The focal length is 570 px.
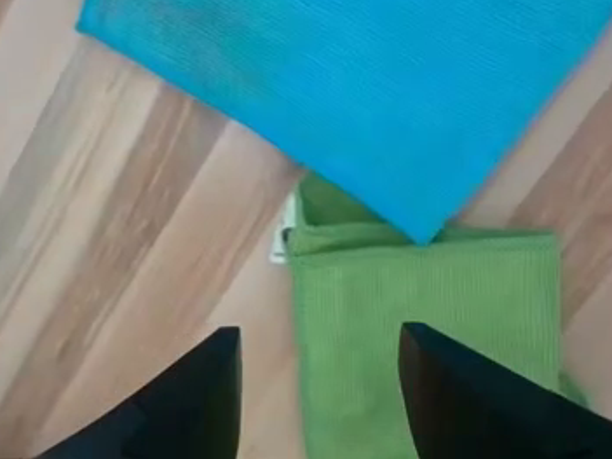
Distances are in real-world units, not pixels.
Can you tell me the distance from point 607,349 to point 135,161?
0.23m

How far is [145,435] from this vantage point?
0.06 metres

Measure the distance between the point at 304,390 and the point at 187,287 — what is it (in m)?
0.08

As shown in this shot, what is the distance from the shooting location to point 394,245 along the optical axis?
0.816 ft

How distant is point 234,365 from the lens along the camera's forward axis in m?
0.09

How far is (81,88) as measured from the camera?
0.917ft

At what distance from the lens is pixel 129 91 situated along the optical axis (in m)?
0.28

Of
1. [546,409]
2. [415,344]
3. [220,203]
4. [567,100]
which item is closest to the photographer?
[546,409]

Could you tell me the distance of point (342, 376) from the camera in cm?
25.5

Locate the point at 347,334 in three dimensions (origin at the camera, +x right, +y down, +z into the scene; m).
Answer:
(0.018, 0.047, 0.252)

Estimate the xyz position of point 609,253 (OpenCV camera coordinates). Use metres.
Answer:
(0.128, 0.011, 0.248)

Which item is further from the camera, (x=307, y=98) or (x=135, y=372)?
(x=135, y=372)

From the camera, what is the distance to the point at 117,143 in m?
0.28

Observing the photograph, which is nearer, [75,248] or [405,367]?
[405,367]

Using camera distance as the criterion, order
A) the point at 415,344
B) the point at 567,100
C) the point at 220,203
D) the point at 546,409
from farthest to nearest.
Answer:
the point at 220,203 → the point at 567,100 → the point at 415,344 → the point at 546,409

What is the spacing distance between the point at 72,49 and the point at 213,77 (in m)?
0.08

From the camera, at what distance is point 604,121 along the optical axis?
246 mm

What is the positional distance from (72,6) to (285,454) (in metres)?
0.25

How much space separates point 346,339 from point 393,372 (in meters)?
0.03

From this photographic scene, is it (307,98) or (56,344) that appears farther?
(56,344)

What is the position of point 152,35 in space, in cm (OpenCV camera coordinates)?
(-7.3, -9.2, 26.6)

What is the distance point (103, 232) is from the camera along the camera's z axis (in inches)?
11.13

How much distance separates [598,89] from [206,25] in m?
0.17
